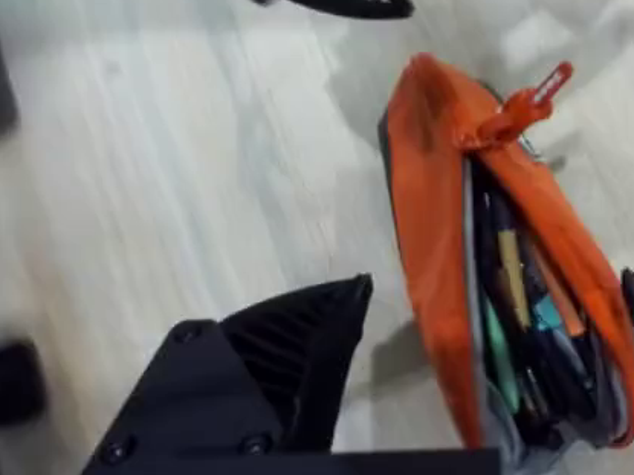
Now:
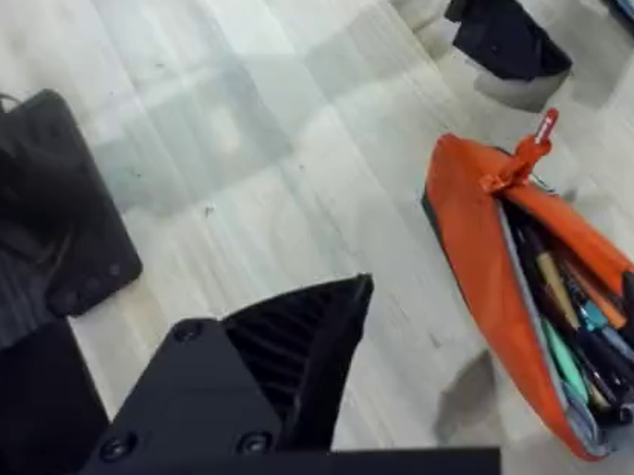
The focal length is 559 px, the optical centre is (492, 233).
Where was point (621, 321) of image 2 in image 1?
[578, 327]
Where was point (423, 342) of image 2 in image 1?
hidden
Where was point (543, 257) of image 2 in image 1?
[505, 234]
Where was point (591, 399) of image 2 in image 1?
[524, 410]
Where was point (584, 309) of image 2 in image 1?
[539, 304]
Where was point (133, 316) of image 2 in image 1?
[0, 180]
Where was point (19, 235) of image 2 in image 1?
out of view
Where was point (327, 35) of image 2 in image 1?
out of view
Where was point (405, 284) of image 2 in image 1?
[339, 221]
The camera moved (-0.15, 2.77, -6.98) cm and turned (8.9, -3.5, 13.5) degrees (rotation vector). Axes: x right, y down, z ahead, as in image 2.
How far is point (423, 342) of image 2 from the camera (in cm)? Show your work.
Match in image 1: hidden, so can't triangulate
Depth ≈ 41.0 cm
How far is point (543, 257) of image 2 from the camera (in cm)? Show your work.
Match in image 1: (505, 234)
Lens distortion: small
Without the rotation = (505, 234) rotated by (-8.9, 3.5, -13.5) degrees = (550, 314)
Disparity in y = 314 − 257 = 57 px
Pixels from centre = 314 − 233 = 81 px
Depth = (focal length × move down − pixels from centre × move ahead) ÷ disparity = (559 × 2.77 − 81 × (-6.98)) ÷ 57 = (1548.43 − (-565.38)) ÷ 57 = 2113.81 ÷ 57 = 37.1 cm
